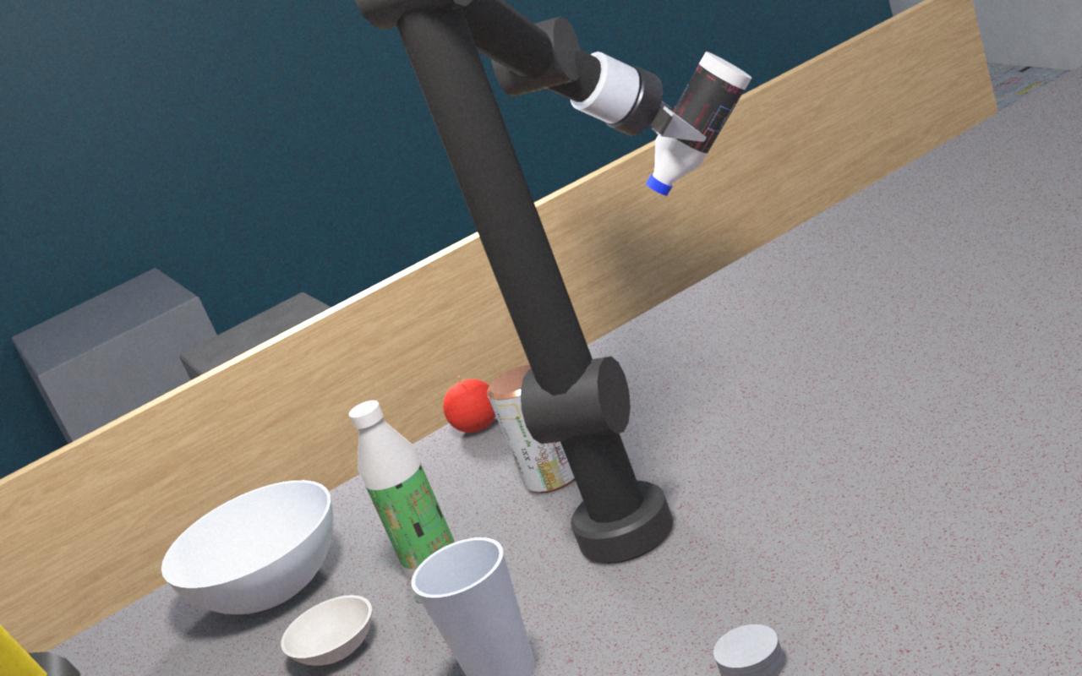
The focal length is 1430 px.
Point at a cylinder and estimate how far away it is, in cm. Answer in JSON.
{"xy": [749, 652], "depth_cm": 111.2}
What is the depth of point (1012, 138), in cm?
193.7
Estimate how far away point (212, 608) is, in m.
1.445
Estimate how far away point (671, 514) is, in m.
1.358
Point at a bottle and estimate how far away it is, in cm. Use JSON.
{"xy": [399, 489], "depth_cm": 138.1}
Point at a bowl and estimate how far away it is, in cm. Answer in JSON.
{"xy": [252, 546], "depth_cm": 156.9}
